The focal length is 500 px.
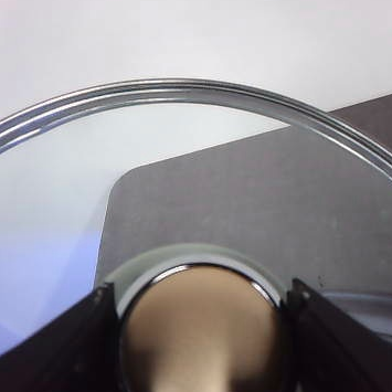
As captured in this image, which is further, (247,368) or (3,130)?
(3,130)

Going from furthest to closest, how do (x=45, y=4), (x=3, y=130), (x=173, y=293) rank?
(x=45, y=4)
(x=3, y=130)
(x=173, y=293)

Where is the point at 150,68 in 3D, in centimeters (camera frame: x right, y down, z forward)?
(-6.5, -18.4, 72.6)

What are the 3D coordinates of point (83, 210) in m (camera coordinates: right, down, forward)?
(-0.190, 0.024, 0.850)

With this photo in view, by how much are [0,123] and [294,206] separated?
50.7cm

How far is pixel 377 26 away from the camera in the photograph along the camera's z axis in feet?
2.15

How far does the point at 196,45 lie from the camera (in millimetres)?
694

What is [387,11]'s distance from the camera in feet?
2.09

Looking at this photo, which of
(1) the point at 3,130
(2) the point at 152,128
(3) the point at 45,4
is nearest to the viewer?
(1) the point at 3,130

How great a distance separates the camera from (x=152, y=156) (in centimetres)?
80.1

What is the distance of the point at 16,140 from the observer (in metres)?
0.17

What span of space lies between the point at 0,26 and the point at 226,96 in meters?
0.59

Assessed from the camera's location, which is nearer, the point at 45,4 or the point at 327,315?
the point at 327,315

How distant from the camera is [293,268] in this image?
23.29 inches

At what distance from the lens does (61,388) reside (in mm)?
92

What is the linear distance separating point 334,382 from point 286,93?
27.03 inches

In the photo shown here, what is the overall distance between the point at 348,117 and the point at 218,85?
0.63m

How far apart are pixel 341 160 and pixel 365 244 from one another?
113mm

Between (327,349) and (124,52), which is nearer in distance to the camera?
(327,349)

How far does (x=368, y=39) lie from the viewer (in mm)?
671

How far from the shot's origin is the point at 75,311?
11.1cm

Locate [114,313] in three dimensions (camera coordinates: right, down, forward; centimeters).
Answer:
(-2.0, 2.8, 12.2)

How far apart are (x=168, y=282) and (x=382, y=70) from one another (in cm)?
68.2
